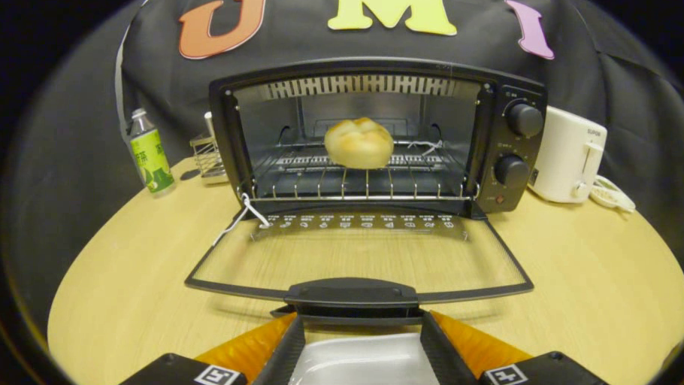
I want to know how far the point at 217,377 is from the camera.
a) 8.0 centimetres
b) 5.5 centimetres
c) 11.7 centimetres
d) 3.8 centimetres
b
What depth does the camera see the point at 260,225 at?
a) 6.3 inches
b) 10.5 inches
b
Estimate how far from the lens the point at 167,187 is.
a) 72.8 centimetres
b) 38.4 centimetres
b
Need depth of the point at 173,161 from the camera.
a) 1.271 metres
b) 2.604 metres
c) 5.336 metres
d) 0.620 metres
d
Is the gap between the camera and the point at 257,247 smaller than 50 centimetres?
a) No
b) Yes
b
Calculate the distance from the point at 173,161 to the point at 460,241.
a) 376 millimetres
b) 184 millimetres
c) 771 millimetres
c
